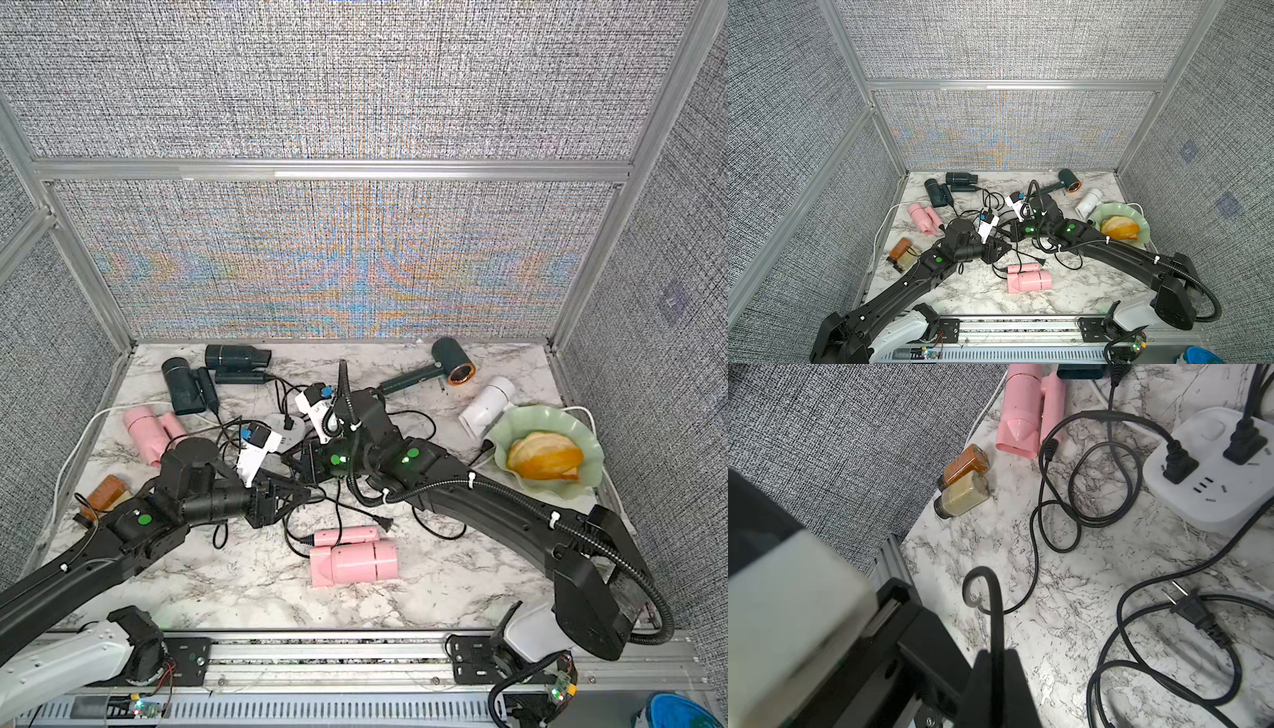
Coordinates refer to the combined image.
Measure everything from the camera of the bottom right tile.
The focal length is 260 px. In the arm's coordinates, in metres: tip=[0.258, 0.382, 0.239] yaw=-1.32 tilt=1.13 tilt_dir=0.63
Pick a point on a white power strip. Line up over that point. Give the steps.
White power strip: pixel (1220, 468)
Spot straight below the gripper: (1002, 667)
Offset right in the picture ≈ 0.110 m
Offset up in the picture ≈ 0.161 m
Picture right, in the arm's axes = (cos(yaw), sin(yaw)) = (cos(-1.32), sin(-1.32)) = (0.248, -0.969)
Picture up, in the arm's axes = (-sin(yaw), cos(yaw)) = (0.969, 0.248)
Move = offset right × picture right + offset up × picture up = 0.110 × (0.248, -0.969) + 0.161 × (0.969, 0.248) = (0.183, -0.067) m
Goal = tip + move = (0.258, 0.382) + (0.183, -0.067) = (0.441, 0.315) m
Length of the move = √(0.183² + (-0.067)²) = 0.195 m
Lined up to begin with (within 0.02 m)? 0.195 ≥ 0.02, so no
